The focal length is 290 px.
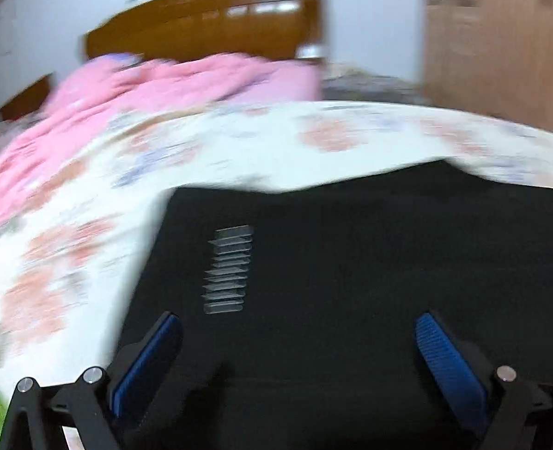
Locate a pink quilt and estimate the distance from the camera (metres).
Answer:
[117,102], 0.936 metres

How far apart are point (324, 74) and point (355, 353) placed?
1719 mm

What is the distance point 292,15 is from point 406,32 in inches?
27.89

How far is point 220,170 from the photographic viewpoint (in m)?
0.348

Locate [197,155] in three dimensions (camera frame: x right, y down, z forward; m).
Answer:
(-0.113, -0.099, 0.390)

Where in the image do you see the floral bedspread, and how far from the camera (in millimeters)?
[126, 190], 350 millimeters

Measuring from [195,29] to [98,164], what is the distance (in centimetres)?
149.4

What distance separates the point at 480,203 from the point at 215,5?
1.814m

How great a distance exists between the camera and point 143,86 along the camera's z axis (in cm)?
107.0

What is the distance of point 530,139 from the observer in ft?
1.212

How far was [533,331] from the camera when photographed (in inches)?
4.97

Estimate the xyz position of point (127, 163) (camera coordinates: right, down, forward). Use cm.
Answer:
(-24.8, -10.2, 42.0)

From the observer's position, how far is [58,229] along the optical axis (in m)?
0.289

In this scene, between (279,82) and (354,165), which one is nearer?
(354,165)

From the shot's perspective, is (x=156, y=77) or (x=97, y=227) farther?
(x=156, y=77)

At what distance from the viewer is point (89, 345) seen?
7.04 inches

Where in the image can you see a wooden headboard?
(209, 23)

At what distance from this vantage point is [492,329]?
13.8 cm

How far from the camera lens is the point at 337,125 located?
1.354 feet
